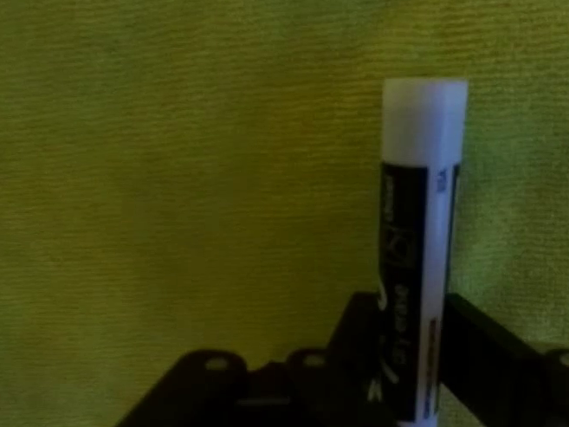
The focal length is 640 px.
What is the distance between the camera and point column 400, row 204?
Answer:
about 14.5 centimeters
